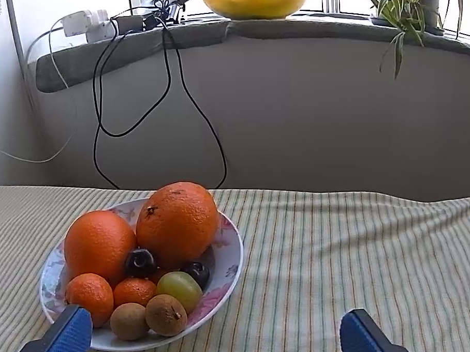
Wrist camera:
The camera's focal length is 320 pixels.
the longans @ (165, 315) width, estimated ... 2.6 cm
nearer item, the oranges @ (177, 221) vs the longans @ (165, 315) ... the longans
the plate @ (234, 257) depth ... 24.9 cm
